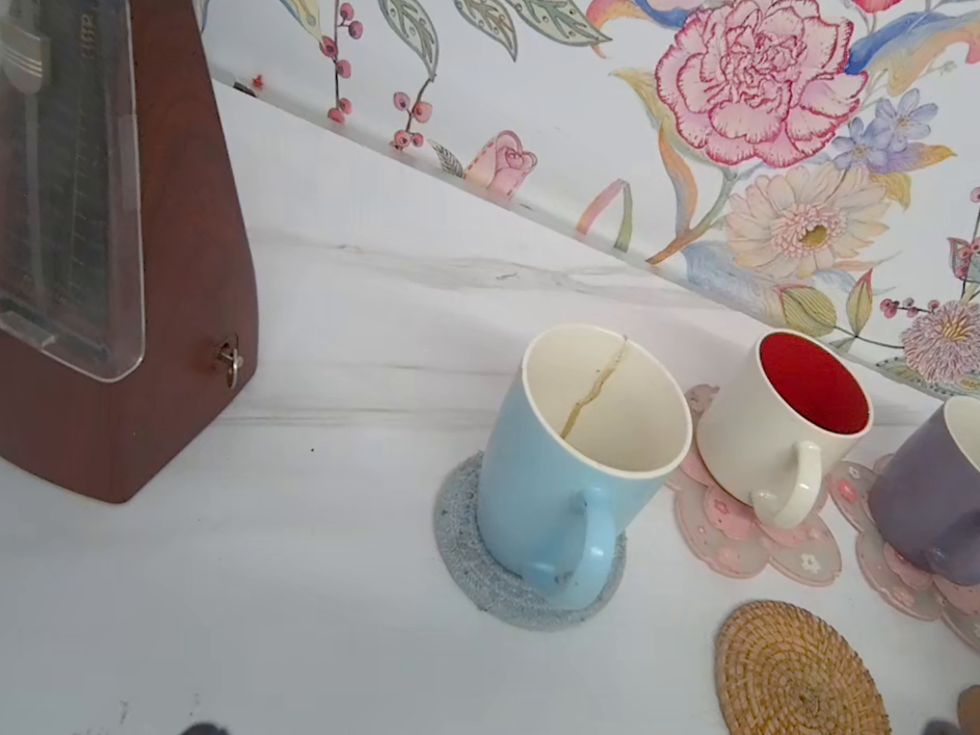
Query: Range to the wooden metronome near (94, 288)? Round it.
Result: 26 centimetres
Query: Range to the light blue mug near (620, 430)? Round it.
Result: 36 centimetres
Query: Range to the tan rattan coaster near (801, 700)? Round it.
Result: 38 centimetres
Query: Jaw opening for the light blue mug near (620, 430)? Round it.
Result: 7 centimetres
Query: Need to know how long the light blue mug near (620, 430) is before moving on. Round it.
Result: 12 centimetres
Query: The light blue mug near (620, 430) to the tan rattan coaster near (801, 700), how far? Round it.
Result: 17 centimetres
